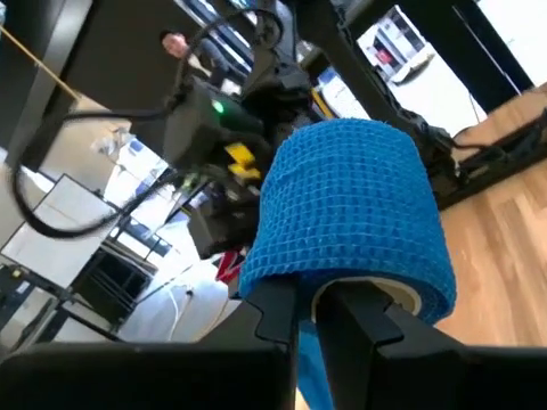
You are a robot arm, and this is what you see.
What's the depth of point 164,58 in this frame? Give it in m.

3.16 m

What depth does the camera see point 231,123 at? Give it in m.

0.30 m

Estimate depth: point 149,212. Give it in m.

4.05 m

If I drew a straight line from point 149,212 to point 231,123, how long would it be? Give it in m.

3.98 m

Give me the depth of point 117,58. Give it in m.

3.22 m

